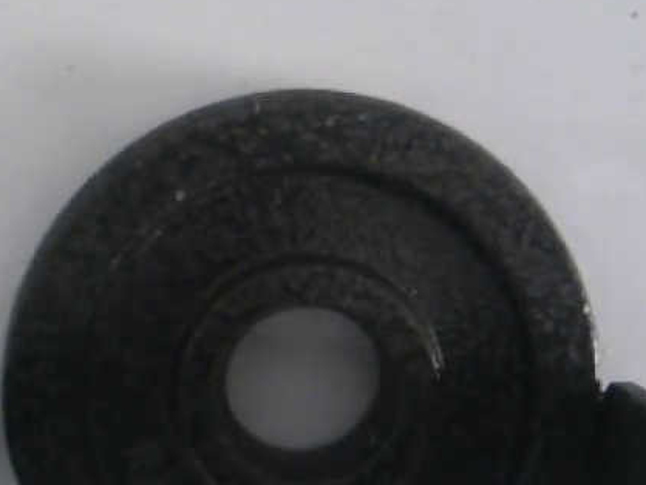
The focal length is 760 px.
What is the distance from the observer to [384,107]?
110 millimetres

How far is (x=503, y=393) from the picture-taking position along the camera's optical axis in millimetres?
115

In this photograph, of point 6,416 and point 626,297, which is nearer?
point 6,416

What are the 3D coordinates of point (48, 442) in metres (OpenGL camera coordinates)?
(-0.038, -0.028, -0.105)

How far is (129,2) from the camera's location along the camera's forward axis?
0.111 metres

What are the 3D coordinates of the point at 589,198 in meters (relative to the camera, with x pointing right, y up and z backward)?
(0.042, 0.007, -0.123)

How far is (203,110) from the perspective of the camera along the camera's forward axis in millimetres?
106

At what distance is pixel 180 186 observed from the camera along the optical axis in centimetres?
10.6

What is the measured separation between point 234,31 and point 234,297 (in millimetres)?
40

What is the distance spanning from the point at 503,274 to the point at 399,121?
0.090 ft

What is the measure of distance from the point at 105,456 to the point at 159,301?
2.3 centimetres

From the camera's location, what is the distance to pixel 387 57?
0.116m

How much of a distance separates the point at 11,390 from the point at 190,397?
25 millimetres

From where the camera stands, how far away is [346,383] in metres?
0.122

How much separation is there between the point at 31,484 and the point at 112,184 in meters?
0.043

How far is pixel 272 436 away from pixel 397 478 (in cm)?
2.0

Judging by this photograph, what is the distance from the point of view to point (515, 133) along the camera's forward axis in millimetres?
120

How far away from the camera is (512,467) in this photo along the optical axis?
115mm

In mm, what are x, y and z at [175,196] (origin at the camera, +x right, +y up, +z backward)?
(-21, 6, -106)
